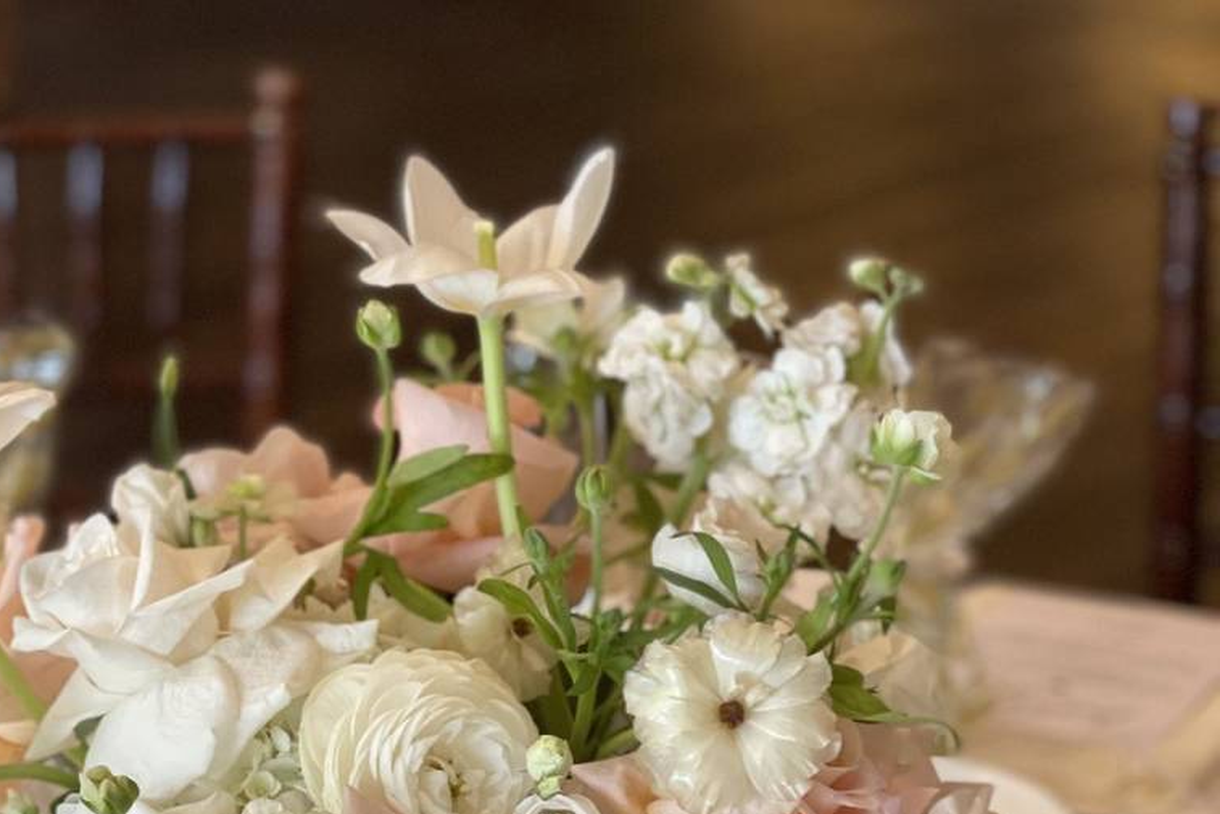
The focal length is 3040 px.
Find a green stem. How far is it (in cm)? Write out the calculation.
Pixel: (498, 418)
Endpoints: (489, 316), (511, 535)
Span in the image = sqrt((511 - 489)^2 + (535 - 316)^2) = 220 px
Real span: about 6.6 cm
Distance = focal length * real span / span in the image = 3040 * 6.6 / 220 = 91.2 cm
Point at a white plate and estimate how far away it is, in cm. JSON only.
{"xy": [1022, 808], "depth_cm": 128.9}
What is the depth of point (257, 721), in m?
0.830
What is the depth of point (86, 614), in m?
0.828
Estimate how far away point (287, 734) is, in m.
0.845
